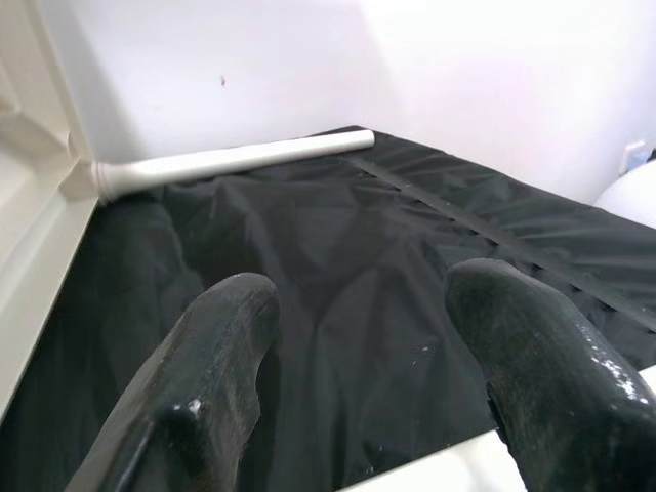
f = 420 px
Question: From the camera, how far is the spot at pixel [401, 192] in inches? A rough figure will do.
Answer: 18 inches or so.

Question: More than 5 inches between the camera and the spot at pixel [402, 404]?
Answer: yes

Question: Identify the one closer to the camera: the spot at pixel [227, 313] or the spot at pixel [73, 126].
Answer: The spot at pixel [227, 313] is nearer the lens.

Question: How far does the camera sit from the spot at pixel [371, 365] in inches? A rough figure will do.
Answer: I'd say 9 inches.

